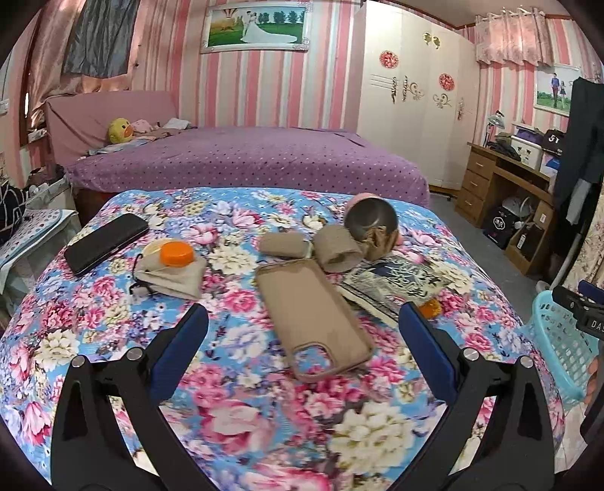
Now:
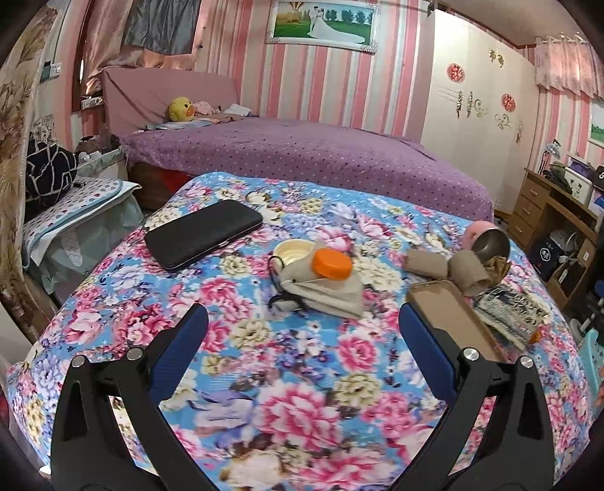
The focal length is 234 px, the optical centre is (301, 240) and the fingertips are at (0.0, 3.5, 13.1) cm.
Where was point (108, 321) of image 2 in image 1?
[38, 315]
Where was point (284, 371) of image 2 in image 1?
[129, 340]
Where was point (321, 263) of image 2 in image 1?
[164, 254]
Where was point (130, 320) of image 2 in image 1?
[49, 312]
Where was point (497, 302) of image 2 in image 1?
[367, 275]
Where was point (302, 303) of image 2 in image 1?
[150, 288]
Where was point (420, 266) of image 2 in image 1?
[276, 247]
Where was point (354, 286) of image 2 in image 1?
[192, 271]
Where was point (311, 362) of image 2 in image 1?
[150, 334]
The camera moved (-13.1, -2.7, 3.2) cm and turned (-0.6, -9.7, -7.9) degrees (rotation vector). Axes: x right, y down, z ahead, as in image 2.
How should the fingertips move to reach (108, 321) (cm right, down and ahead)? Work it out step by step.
Match in image 1: (38, 315)
Lens distortion: noticeable, but triangulation still works here
Corrected for the turn = (38, 315) rotated by (0.6, 9.7, 7.9) degrees = (108, 272)
Disparity in y = 272 − 321 = -49 px
Pixels from centre = 272 − 240 = 32 px
Depth = (focal length × move down − pixels from centre × move ahead) / disparity = (234 × (-2.7) − 32 × 3.2) / (-49) = (-631.8 − 102.4) / (-49) = -734.2 / (-49) = 15.0 cm
Right of the camera ≈ -17.7 cm
Down from the camera ≈ 7.4 cm
Offset = (right, down, depth) − fingertips = (-17.7, 7.4, 15.0) − (0.0, 3.5, 13.1) = (-17.7, 3.9, 1.9) cm
Between the fingers? no
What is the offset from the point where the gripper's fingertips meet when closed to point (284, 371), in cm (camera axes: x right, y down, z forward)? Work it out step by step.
Match in image 1: (129, 340)
Lens distortion: too large to triangulate
Depth by eye ≈ 15.7 cm
Right of the camera ≈ -1.3 cm
Down from the camera ≈ 9.9 cm
Offset = (right, down, depth) − fingertips = (-1.3, 9.9, 15.7) − (0.0, 3.5, 13.1) = (-1.3, 6.4, 2.6) cm
Between the fingers? no
